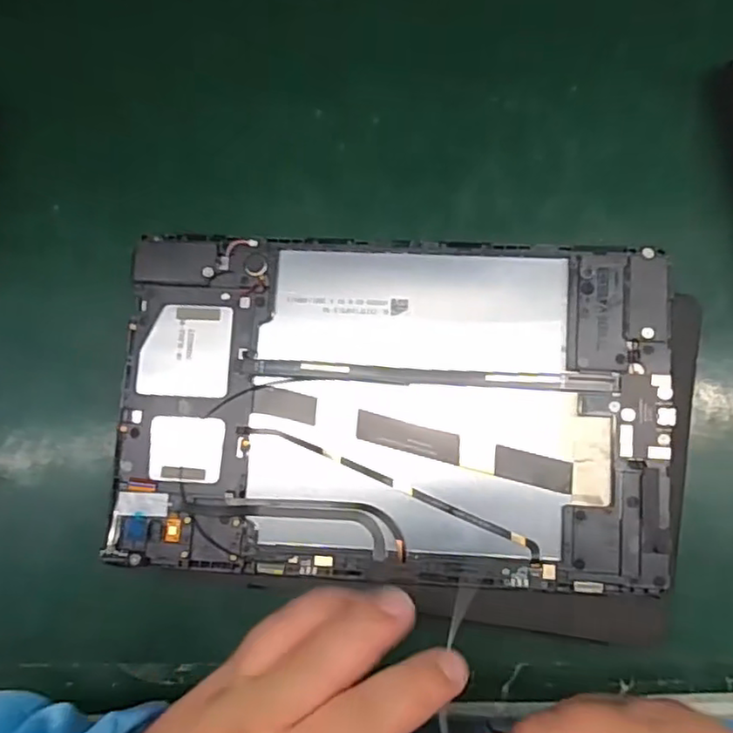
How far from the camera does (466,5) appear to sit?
33.3cm

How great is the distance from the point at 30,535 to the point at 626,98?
1.183 ft

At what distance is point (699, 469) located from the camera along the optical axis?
0.280 m

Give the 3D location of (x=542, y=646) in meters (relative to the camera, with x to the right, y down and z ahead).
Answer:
(0.080, 0.126, 0.269)

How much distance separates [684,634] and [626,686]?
0.036 m

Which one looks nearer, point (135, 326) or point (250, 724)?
point (250, 724)

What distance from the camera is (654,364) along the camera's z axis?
264 mm

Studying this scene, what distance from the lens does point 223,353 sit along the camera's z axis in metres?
0.287

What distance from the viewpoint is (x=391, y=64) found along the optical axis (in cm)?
33.2

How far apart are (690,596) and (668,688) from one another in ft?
0.137

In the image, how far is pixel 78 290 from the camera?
328 millimetres

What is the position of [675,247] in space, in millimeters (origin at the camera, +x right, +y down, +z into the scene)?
(150, -56, 299)

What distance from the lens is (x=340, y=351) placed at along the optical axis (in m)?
0.280

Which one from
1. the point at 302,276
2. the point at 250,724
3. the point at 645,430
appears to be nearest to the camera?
the point at 250,724

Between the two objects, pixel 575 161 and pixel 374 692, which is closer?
pixel 374 692

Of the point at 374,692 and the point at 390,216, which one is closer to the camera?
the point at 374,692

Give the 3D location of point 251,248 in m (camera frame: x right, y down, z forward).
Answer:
(-0.051, -0.052, 0.291)

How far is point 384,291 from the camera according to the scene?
0.935 ft

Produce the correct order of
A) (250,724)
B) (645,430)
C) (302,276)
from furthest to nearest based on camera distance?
(302,276)
(645,430)
(250,724)

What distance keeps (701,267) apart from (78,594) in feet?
1.103

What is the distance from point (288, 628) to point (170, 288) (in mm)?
167

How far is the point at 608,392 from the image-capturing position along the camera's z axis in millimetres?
263

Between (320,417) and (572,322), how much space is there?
0.119m
